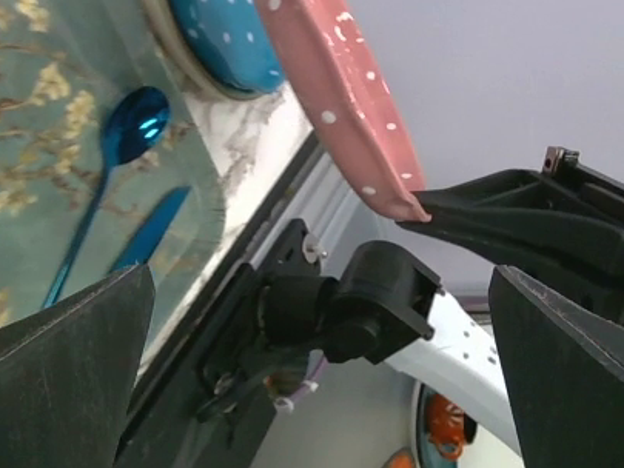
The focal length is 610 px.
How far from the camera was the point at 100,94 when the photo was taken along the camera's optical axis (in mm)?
376

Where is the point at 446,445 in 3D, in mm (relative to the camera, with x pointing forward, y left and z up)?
(850, -189, -297)

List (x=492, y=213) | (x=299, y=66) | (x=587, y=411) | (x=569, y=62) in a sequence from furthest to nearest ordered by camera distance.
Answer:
(x=569, y=62) > (x=492, y=213) > (x=299, y=66) > (x=587, y=411)

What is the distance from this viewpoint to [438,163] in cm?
74.3

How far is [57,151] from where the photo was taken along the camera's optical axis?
347 millimetres

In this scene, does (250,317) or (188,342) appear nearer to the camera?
(188,342)

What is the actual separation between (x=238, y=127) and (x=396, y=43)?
249 mm

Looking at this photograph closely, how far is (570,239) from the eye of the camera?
0.962 feet

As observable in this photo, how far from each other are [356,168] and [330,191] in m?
0.396

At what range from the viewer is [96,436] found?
0.123 meters

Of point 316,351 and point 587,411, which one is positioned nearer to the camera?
point 587,411

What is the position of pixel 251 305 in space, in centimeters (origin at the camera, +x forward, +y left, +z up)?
(51.4, 5.0, -6.0)

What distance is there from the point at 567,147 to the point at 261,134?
359 millimetres

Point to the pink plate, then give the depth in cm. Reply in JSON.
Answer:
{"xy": [333, 82], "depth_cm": 25.8}

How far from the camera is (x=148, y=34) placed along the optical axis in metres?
0.397

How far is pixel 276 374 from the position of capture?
56.1 centimetres

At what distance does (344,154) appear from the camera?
0.276 metres
